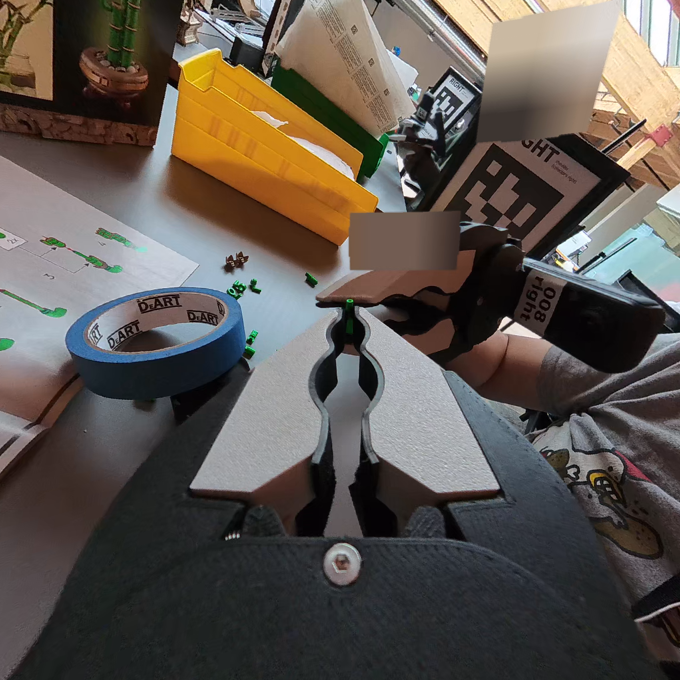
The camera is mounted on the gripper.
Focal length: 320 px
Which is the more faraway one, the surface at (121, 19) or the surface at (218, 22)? the surface at (218, 22)
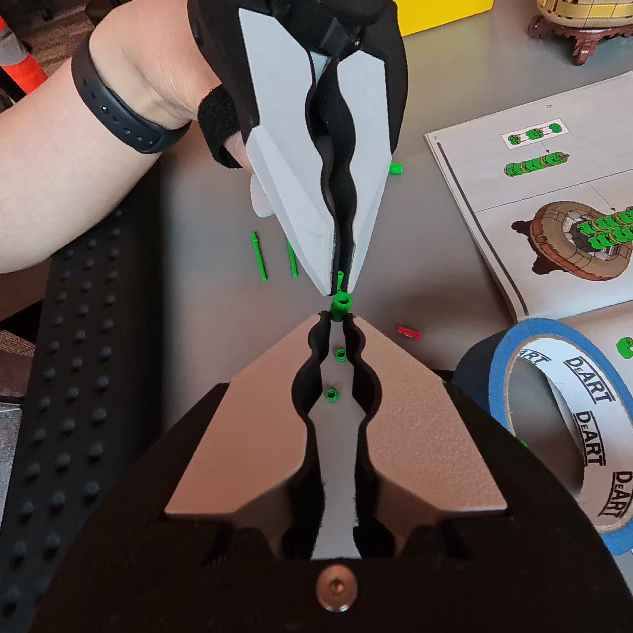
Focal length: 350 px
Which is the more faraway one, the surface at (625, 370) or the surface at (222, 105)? the surface at (625, 370)
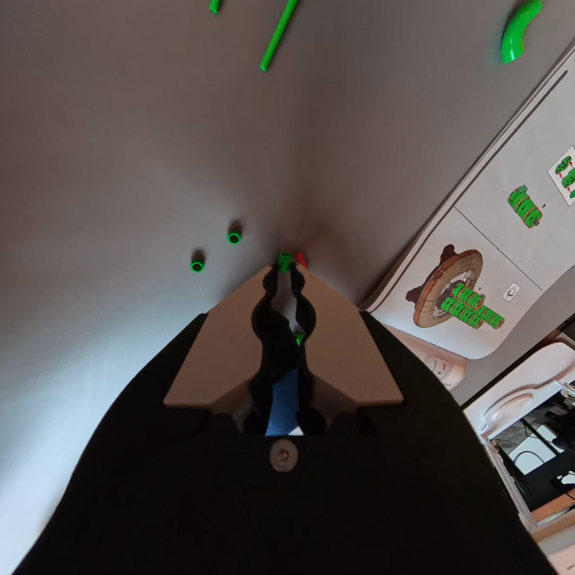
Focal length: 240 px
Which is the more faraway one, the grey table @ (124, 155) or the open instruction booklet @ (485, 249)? the open instruction booklet
